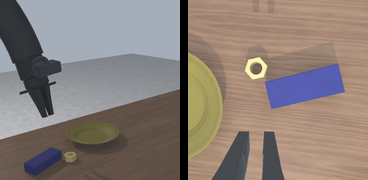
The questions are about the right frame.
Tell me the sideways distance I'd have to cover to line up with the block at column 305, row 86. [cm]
5.1 centimeters right
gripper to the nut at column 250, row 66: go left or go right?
left
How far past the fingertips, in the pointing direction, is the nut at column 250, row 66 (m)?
0.108 meters
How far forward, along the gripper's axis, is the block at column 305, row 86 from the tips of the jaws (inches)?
3.3 inches
